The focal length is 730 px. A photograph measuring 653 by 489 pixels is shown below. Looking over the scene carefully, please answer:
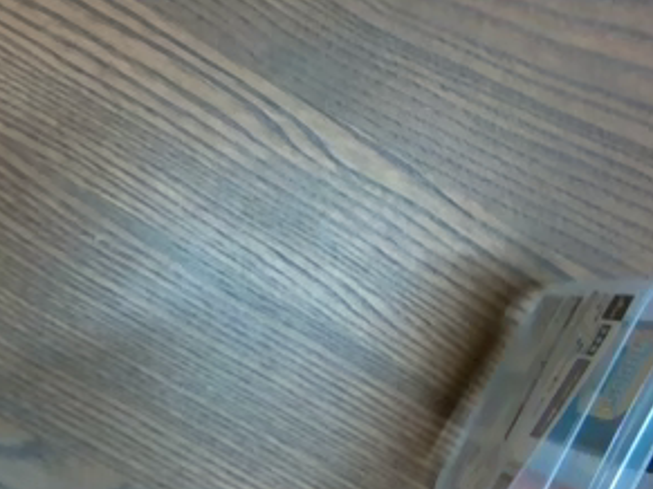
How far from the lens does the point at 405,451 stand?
0.30 meters

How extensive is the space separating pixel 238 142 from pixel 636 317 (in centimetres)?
14.7

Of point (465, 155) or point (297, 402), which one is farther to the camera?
point (465, 155)

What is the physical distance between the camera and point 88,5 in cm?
26.4

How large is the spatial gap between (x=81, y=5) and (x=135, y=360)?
0.13 m

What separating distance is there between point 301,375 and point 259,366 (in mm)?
18

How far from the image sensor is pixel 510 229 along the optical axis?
0.32m

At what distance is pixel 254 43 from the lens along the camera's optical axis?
0.28 m

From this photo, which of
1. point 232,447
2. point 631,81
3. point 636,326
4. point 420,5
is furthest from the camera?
point 631,81

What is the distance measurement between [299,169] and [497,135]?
84 mm

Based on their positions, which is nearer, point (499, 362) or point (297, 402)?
point (297, 402)

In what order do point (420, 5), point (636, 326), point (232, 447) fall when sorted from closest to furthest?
1. point (636, 326)
2. point (232, 447)
3. point (420, 5)

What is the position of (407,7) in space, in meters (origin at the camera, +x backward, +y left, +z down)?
(-0.305, -0.030, -0.092)

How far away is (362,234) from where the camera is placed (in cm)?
29.6

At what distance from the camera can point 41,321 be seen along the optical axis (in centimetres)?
25.5

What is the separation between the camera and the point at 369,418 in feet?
0.97

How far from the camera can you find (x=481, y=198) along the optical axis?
0.31 m

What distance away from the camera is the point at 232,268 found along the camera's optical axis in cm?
27.9

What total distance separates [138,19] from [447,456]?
210 millimetres

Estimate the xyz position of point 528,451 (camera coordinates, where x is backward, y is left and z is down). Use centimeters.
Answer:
(-25.0, -6.4, 6.8)

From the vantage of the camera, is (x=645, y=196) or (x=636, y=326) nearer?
(x=636, y=326)

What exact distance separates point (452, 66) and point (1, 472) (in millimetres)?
236

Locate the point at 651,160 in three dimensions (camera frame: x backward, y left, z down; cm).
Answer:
(-33.9, -13.3, -3.4)
